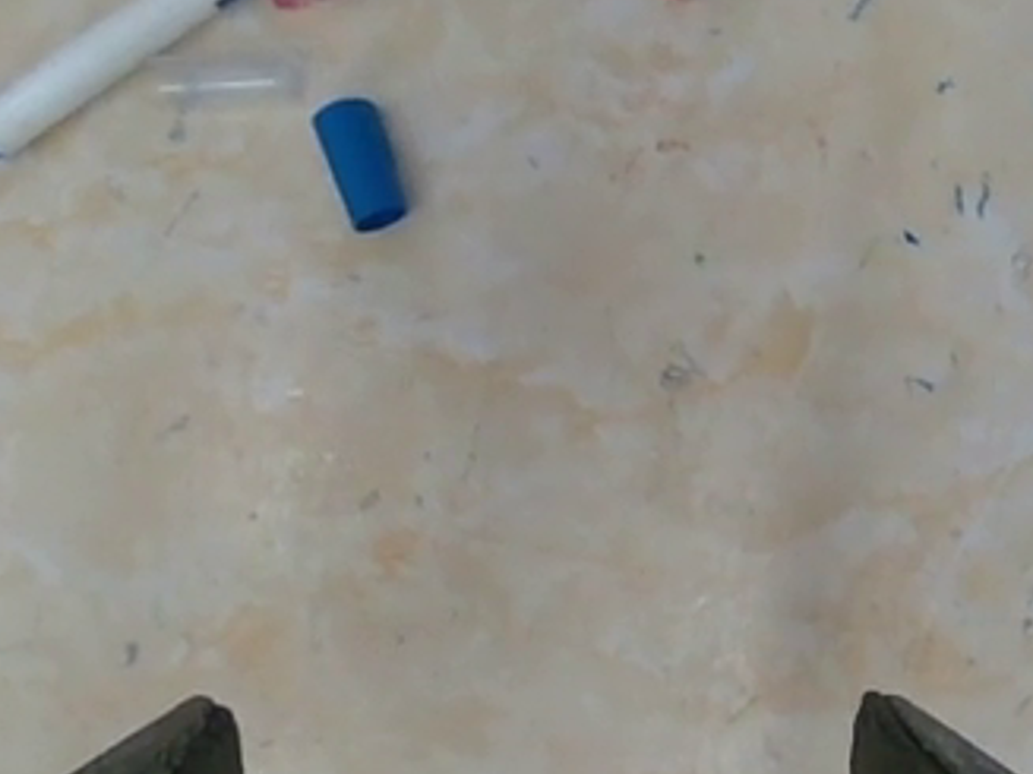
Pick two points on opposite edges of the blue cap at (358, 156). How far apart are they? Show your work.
True size ≈ 3.4 cm
Edge pixels: (341, 103), (383, 229)
Size in the image = √((383 − 341)² + (229 − 103)²) = 133 px
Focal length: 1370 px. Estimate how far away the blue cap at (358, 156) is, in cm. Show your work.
Depth = focal length × true size ÷ size in the image = 1370 × 3.4 ÷ 133 = 35.0 cm
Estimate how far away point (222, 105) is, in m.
0.366
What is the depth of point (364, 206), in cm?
34.3
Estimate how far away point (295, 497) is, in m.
0.364
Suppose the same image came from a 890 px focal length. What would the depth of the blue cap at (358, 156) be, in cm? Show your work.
Depth = focal length × true size ÷ size in the image = 890 × 3.4 ÷ 133 = 22.8 cm
